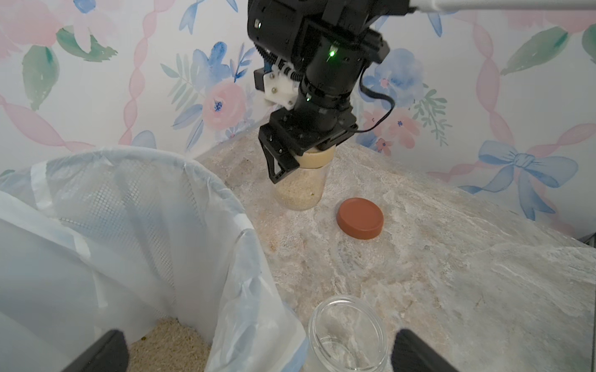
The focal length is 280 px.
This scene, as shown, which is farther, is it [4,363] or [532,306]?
[532,306]

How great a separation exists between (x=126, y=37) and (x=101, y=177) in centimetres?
34.5

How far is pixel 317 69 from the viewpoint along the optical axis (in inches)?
11.48

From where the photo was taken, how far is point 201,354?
0.35m

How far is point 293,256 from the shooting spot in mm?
480

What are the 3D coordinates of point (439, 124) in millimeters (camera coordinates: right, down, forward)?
(302, -126, 659)

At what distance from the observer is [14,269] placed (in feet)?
0.59

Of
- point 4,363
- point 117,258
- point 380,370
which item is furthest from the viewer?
point 380,370

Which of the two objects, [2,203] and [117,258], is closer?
[2,203]

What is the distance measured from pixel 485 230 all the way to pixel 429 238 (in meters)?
0.11

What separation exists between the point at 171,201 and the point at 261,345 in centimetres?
15.0

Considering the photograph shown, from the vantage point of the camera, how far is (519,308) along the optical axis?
45.7cm

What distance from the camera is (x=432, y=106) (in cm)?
65.0

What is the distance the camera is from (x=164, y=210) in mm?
245

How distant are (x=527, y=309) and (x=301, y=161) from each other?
0.39m

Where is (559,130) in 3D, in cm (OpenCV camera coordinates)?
(44.4, -9.1, 55.0)

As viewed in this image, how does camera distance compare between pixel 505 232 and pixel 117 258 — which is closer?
pixel 117 258

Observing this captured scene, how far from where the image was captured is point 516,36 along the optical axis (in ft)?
1.71

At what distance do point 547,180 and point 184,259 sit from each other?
66.5cm

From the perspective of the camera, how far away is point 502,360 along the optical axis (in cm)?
40.4

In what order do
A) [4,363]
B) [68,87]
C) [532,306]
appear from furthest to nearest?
[532,306] > [68,87] > [4,363]

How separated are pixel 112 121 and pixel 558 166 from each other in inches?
32.23

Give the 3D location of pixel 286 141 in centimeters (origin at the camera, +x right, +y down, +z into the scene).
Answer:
(-1.6, -5.2, 34.9)
